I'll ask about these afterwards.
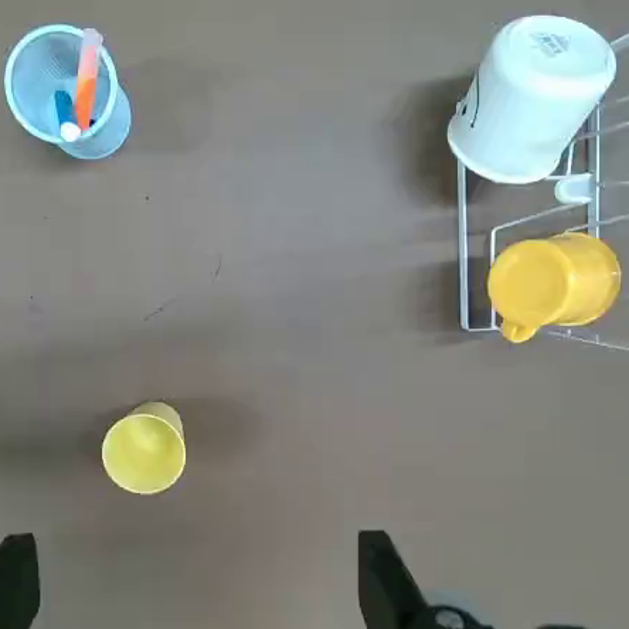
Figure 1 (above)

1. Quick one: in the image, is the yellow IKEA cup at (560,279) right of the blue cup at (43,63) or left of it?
right
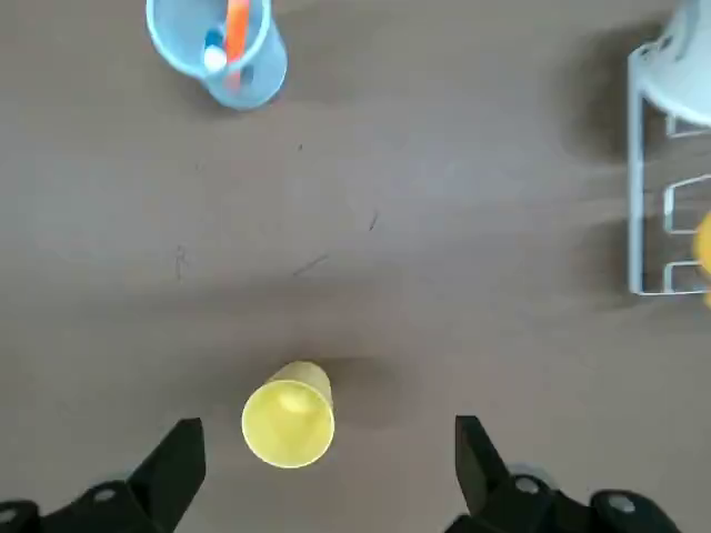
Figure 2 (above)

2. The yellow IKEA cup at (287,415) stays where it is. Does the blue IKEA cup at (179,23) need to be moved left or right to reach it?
right
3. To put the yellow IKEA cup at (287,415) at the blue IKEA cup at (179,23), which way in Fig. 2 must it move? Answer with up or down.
up
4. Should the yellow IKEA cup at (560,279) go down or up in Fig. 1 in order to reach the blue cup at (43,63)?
up
